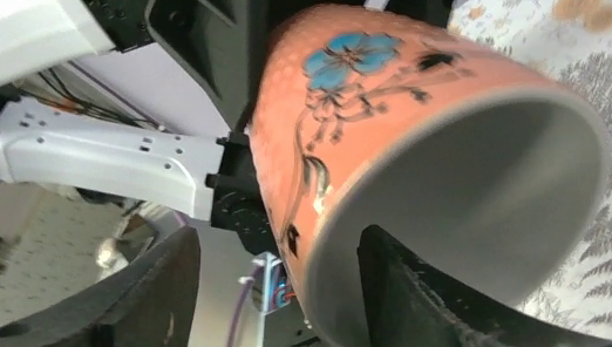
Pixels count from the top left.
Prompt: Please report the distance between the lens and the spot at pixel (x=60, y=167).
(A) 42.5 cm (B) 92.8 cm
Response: (A) 42.5 cm

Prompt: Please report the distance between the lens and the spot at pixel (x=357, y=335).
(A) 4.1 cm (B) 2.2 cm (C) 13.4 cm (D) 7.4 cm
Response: (C) 13.4 cm

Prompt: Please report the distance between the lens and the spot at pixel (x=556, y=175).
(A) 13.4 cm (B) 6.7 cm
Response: (A) 13.4 cm

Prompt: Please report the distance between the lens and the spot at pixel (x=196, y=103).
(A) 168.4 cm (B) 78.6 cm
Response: (B) 78.6 cm

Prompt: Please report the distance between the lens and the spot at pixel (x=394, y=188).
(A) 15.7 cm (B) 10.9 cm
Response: (A) 15.7 cm

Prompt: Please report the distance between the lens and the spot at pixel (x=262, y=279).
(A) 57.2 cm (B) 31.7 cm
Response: (A) 57.2 cm

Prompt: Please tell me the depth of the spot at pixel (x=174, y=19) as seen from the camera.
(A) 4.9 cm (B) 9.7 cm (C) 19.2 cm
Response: (C) 19.2 cm

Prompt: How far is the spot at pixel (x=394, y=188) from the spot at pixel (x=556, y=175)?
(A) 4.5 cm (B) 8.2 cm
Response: (A) 4.5 cm

